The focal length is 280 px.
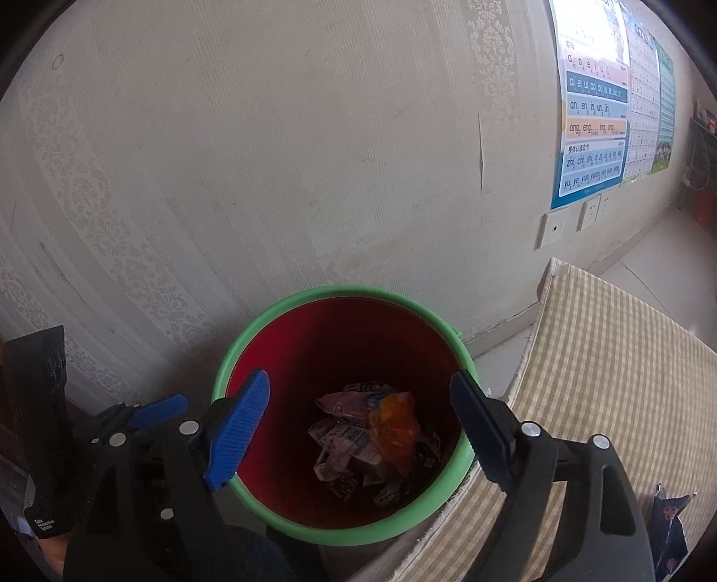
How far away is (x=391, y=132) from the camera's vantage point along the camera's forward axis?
26.2cm

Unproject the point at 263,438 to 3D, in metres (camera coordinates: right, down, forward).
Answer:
(-0.114, 0.162, 0.286)

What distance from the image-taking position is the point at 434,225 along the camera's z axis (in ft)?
1.219

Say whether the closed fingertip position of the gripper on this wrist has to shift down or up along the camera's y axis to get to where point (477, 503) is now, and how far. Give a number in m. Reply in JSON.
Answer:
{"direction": "down", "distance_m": 0.114}

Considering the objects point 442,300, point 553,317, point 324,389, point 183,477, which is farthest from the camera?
point 442,300

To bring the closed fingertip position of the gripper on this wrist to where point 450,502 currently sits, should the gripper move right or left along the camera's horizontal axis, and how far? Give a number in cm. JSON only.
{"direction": "right", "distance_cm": 6.6}

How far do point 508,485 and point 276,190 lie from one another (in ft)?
0.994

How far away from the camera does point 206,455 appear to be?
6.3 centimetres

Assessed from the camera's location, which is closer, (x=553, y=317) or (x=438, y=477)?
(x=438, y=477)

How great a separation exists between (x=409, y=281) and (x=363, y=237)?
121 mm

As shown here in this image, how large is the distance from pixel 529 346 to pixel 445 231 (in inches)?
8.70

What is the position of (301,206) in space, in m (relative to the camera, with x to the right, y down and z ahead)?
(-0.065, -0.108, 0.292)

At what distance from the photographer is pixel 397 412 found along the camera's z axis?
30.6 centimetres

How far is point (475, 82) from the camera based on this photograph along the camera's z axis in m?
0.234

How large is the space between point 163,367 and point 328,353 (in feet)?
0.989

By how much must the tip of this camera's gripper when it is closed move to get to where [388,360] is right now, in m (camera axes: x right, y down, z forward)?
(0.037, 0.039, 0.219)

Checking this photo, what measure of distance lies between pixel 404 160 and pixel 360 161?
55mm

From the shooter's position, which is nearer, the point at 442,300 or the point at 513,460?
the point at 513,460

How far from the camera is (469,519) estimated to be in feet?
0.470

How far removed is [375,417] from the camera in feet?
1.019

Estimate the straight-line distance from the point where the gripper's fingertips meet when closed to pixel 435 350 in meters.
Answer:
0.142

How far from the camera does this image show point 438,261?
0.422m

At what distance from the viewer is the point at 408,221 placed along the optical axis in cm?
35.3

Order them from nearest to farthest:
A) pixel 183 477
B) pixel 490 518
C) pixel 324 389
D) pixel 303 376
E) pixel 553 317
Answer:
1. pixel 183 477
2. pixel 490 518
3. pixel 553 317
4. pixel 303 376
5. pixel 324 389

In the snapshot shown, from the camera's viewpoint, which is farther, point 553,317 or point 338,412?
point 338,412

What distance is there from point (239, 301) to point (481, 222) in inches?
15.01

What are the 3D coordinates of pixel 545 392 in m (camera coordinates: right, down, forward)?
(0.162, 0.079, 0.190)
